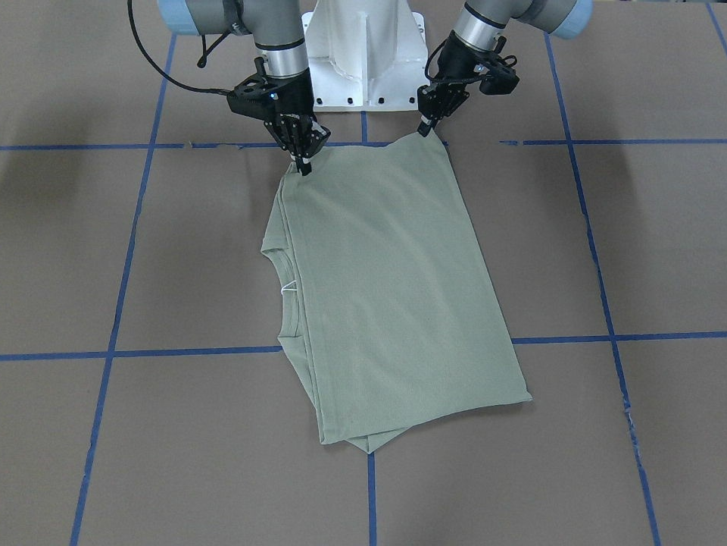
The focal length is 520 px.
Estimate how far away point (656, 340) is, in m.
0.86
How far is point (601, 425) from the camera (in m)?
0.80
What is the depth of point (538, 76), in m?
1.09
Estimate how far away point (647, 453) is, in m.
0.78
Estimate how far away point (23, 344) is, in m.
0.81
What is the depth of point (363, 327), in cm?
83.6
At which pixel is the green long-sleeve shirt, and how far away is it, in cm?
(401, 325), 84.2 cm
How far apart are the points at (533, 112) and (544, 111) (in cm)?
2.3
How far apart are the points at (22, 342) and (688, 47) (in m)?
1.40
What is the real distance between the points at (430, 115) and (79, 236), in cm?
64.0
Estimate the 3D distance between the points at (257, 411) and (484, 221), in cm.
49.7
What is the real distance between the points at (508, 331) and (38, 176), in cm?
87.1
